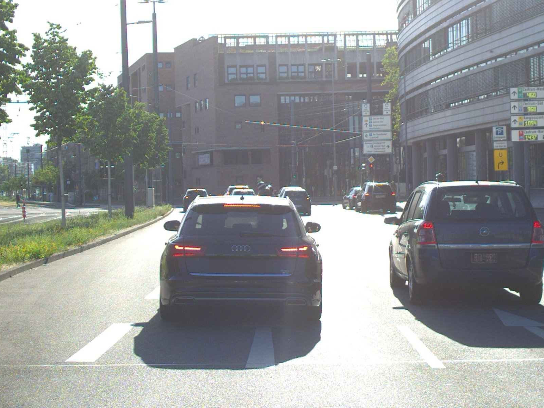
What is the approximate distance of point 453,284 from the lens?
565 inches

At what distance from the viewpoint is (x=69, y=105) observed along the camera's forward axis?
3324 centimetres

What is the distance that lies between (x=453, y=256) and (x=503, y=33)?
1842 inches

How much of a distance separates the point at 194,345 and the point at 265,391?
2.76 meters

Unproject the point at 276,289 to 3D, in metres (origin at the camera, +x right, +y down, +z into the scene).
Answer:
(0.05, 0.87, 11.96)

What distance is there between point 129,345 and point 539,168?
4927 centimetres

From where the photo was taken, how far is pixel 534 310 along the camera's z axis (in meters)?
14.8

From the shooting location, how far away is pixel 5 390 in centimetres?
888

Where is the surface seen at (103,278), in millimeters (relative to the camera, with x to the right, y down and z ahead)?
(-2883, 1264, 19932)

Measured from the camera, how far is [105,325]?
1322 centimetres

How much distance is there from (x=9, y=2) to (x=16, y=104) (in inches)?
78.3

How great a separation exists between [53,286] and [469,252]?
722cm

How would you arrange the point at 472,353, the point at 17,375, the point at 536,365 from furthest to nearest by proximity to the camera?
the point at 472,353 > the point at 536,365 > the point at 17,375

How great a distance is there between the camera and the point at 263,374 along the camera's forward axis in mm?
9696

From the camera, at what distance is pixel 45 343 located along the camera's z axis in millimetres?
11475

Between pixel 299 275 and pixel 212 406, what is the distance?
3.96 meters

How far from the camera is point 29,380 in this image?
30.6 feet

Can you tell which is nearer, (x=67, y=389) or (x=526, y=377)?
(x=67, y=389)

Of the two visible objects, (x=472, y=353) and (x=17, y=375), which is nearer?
(x=17, y=375)

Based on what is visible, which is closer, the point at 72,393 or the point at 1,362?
the point at 72,393

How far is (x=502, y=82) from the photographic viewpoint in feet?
197

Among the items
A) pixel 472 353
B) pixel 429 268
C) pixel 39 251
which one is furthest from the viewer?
pixel 39 251

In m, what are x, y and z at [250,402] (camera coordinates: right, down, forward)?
(-0.16, 1.43, 8.46)
